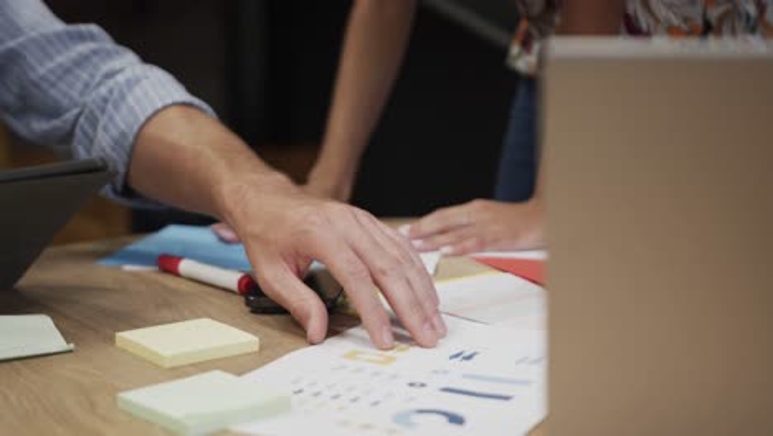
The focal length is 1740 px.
Query: What is the depth value of the yellow sticky note pad at (187,342)?
Result: About 4.1 feet
